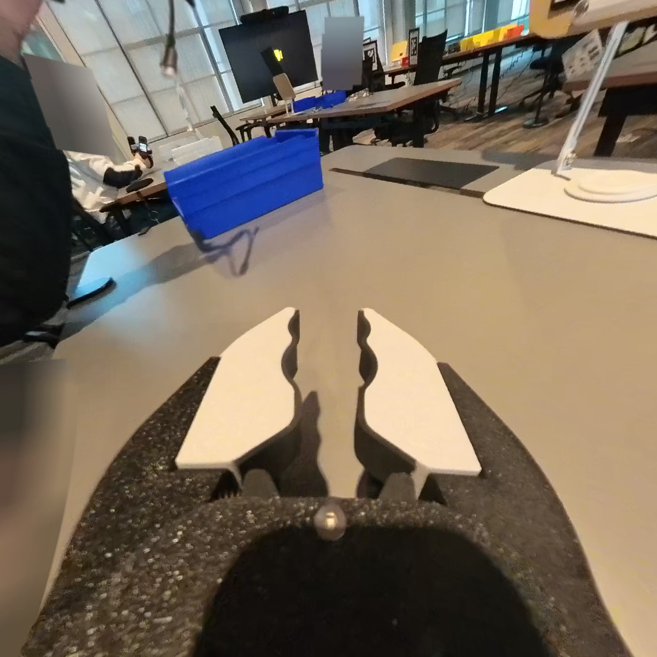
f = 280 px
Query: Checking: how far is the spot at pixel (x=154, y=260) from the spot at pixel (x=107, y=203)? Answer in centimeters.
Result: about 160.0 centimeters
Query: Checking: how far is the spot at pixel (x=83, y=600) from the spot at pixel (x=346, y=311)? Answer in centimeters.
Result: about 24.7 centimeters
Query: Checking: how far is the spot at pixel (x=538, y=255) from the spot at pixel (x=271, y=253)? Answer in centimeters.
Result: about 32.8 centimeters
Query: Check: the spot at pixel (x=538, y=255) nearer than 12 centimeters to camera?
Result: no
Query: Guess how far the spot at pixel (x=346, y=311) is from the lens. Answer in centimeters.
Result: about 27.5 centimeters
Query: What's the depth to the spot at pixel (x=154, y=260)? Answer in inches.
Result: about 20.1 inches
